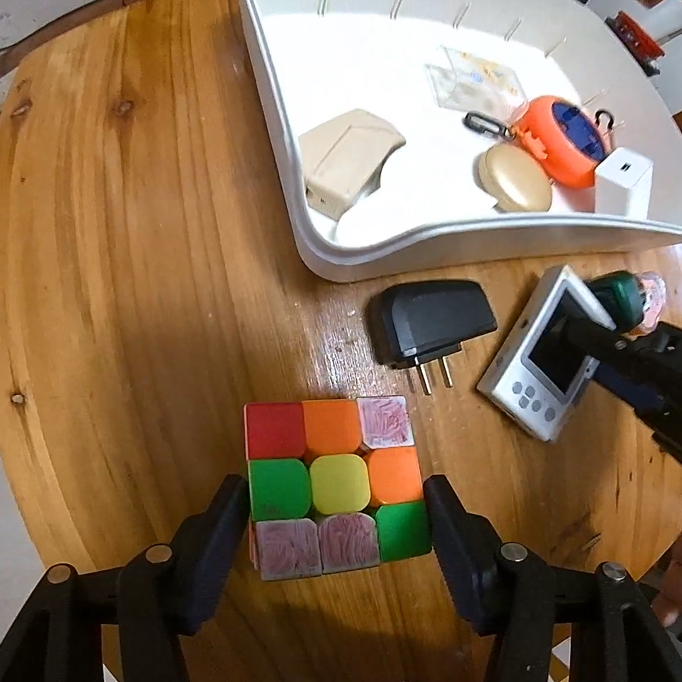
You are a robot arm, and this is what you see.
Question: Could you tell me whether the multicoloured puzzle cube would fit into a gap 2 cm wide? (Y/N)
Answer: N.

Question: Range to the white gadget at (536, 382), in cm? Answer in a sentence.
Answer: From the viewpoint of this photo, the white gadget at (536, 382) is 17 cm away.

